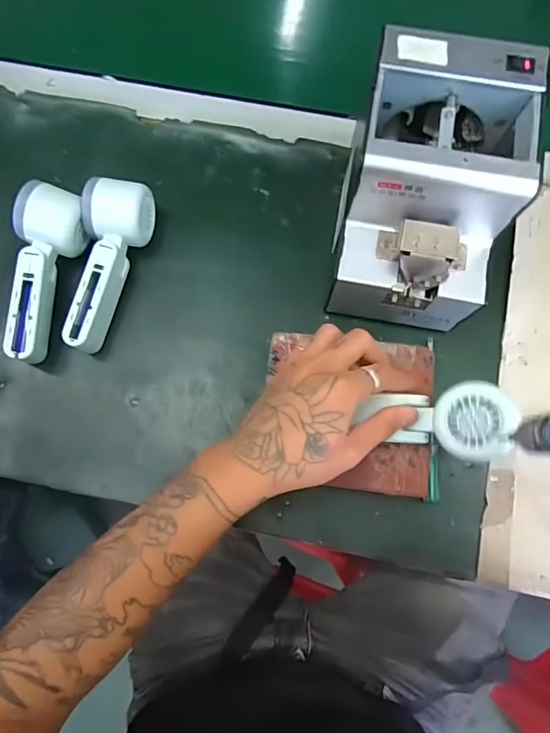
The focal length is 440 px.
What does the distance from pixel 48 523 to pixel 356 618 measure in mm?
650

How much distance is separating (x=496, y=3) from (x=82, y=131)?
1.79 m

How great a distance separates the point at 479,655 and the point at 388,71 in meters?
0.58

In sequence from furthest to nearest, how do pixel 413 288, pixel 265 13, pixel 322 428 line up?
pixel 265 13 → pixel 413 288 → pixel 322 428

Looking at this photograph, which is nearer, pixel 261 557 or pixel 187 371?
pixel 187 371

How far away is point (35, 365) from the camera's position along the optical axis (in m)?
0.43

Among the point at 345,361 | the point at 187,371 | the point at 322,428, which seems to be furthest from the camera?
the point at 187,371

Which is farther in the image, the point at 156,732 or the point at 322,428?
the point at 156,732

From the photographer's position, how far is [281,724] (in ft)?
1.38

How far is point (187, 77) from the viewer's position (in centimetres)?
191.4

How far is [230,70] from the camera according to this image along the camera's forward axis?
1.95 metres

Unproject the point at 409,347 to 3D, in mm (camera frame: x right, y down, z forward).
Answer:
(120, -16, 397)

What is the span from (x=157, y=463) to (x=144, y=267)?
198mm

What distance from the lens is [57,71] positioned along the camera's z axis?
0.51 m

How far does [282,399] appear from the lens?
0.32 meters

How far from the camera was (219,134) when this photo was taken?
0.49 meters

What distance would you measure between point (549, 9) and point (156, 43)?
1.46 metres

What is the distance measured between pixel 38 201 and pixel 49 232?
0.03m

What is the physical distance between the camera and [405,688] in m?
0.47

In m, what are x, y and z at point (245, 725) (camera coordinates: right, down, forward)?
(-0.030, 0.360, 0.421)

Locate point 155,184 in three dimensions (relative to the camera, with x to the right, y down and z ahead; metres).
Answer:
(-0.129, -0.194, 0.479)

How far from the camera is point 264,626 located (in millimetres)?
491

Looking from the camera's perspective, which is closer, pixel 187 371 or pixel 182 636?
pixel 187 371
